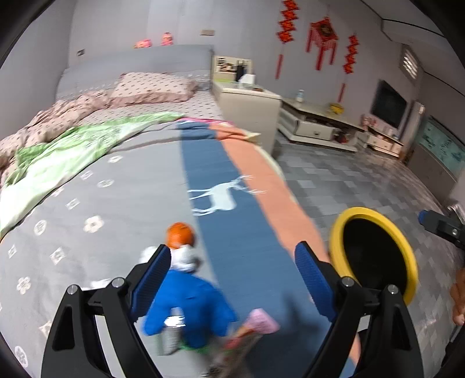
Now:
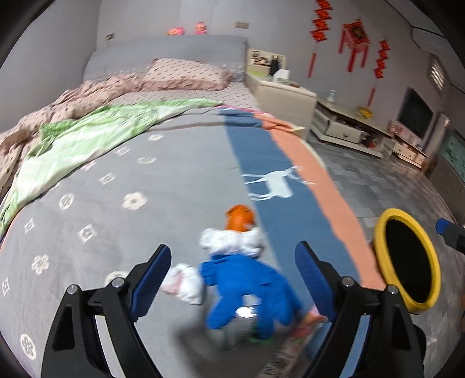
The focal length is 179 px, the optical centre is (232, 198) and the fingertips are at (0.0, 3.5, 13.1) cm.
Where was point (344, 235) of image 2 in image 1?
[290, 243]
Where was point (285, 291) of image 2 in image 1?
[213, 305]
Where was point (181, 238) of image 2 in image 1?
[130, 257]
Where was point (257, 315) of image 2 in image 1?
[183, 325]
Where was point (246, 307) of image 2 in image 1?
[175, 318]
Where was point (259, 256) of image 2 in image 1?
[195, 271]
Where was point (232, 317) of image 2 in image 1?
[162, 326]
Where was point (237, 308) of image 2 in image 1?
[166, 318]
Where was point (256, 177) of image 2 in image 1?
[201, 192]
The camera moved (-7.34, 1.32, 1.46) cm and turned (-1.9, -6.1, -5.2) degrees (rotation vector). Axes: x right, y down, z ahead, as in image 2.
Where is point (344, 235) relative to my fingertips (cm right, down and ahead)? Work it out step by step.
Match in image 1: (290, 243)
Lens distortion: too large to triangulate
Depth ≈ 27.7 cm
Right of the camera ≈ 20.5 cm
Down from the camera ≈ 6.8 cm
Offset = (right, down, depth) - fingertips = (20.5, 6.8, 27.7) - (0.0, 3.5, 13.1) = (20.5, 3.3, 14.6) cm
Would closing now pinch that exact spot? no
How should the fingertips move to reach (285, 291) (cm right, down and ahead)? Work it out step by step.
Match in image 1: (213, 305)
Lens distortion: too large to triangulate
Depth ≈ 17.8 cm
Right of the camera ≈ 6.0 cm
Down from the camera ≈ 10.7 cm
Offset = (right, down, depth) - fingertips = (6.0, 10.7, 17.8) - (0.0, 3.5, 13.1) = (6.0, 7.2, 4.7) cm
Would closing now pinch that exact spot? no
